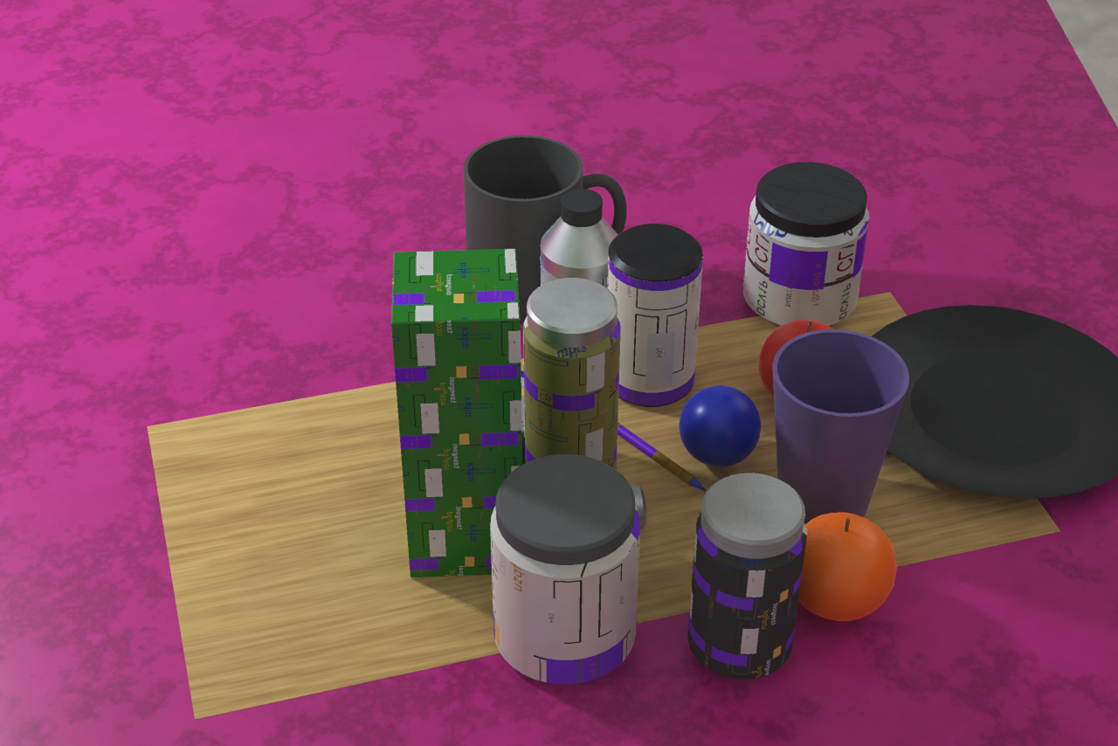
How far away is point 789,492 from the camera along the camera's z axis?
3.399 ft

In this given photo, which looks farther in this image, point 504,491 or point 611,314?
point 611,314

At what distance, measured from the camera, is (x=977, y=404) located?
4.186 feet

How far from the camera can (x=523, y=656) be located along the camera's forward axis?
106.8cm

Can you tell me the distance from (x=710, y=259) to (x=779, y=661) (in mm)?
435

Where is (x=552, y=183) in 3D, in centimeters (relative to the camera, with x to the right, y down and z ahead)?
(-0.5, -14.8, 136.6)

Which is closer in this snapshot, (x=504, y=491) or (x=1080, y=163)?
(x=504, y=491)

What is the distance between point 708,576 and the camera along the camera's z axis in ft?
3.40

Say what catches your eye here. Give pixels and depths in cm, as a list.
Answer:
- box (456, 400): 105.2 cm
- jar (571, 370): 112.4 cm

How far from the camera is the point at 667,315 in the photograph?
4.007ft

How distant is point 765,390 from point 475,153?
0.28 metres

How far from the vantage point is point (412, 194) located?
1.49 metres

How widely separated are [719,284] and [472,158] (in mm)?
223

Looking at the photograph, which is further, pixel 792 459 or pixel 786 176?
pixel 786 176

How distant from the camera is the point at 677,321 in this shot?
1229mm

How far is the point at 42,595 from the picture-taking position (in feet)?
3.73

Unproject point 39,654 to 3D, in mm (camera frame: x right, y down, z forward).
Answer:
(-324, 176, 1098)

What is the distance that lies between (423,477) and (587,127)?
0.57 meters
